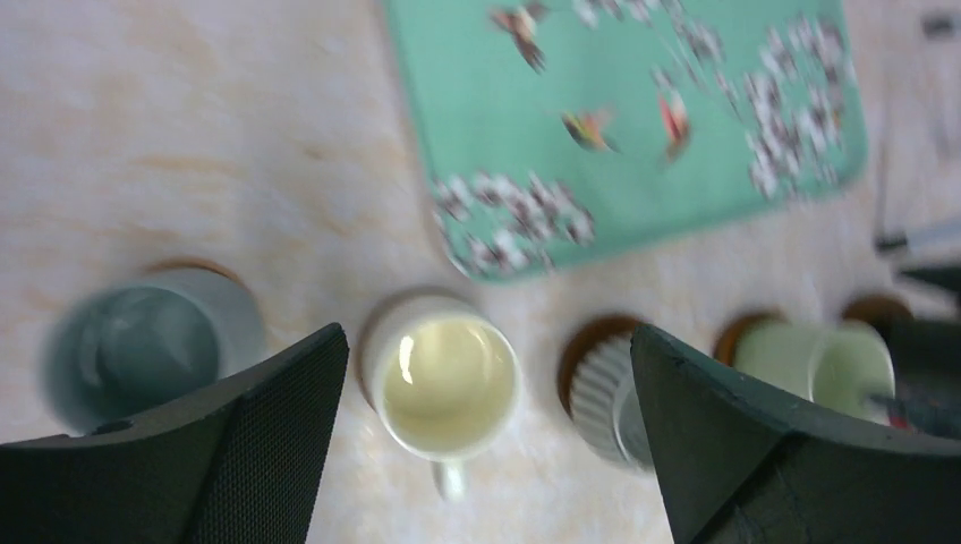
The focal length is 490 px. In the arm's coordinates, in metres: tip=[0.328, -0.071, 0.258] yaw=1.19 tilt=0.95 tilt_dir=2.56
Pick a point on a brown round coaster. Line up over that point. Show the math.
Brown round coaster: at (612, 325)
Where the gripper would land: (419, 315)
Offset right in the image: about 0.176 m
Offset up in the image: about -0.012 m
Image right, in the arm's axes = (cos(yaw), sin(yaw)) = (cos(1.19), sin(1.19)) = (0.372, 0.928)
Image up, in the arm's axes = (-sin(yaw), cos(yaw)) = (-0.928, 0.372)
Move = offset right * image right + offset up * image up = 0.176 * (0.372, 0.928) + (-0.012) * (-0.928, 0.372) = (0.077, 0.159) m
Target = tip + move = (0.328, -0.071) + (0.077, 0.159) = (0.405, 0.088) m
Distance to move = sqrt(0.077^2 + 0.159^2) = 0.177 m
Lined up before moving (within 0.02 m)? 0.177 >= 0.02, so no
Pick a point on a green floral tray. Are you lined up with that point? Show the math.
Green floral tray: at (629, 119)
Where the gripper would land: (419, 315)
Offset right in the image: about 0.193 m
Offset up in the image: about 0.170 m
Image right, in the arm's axes = (cos(yaw), sin(yaw)) = (cos(1.19), sin(1.19)) = (0.372, 0.928)
Image up, in the arm's axes = (-sin(yaw), cos(yaw)) = (-0.928, 0.372)
Move = offset right * image right + offset up * image up = 0.193 * (0.372, 0.928) + 0.170 * (-0.928, 0.372) = (-0.086, 0.242) m
Target = tip + move = (0.328, -0.071) + (-0.086, 0.242) = (0.242, 0.171) m
Distance to move = sqrt((-0.086)^2 + 0.242^2) = 0.257 m
Lined up (within 0.02 m)? 0.257 >= 0.02, so no
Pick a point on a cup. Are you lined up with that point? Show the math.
Cup: at (839, 379)
Where the gripper would land: (419, 315)
Offset right in the image: about 0.374 m
Offset up in the image: about -0.059 m
Image right, in the arm's axes = (cos(yaw), sin(yaw)) = (cos(1.19), sin(1.19)) = (0.372, 0.928)
Image up, in the arm's axes = (-sin(yaw), cos(yaw)) = (-0.928, 0.372)
Move = offset right * image right + offset up * image up = 0.374 * (0.372, 0.928) + (-0.059) * (-0.928, 0.372) = (0.194, 0.325) m
Target = tip + move = (0.328, -0.071) + (0.194, 0.325) = (0.522, 0.254) m
Distance to move = sqrt(0.194^2 + 0.325^2) = 0.378 m
Lined up (within 0.02 m)? 0.378 >= 0.02, so no
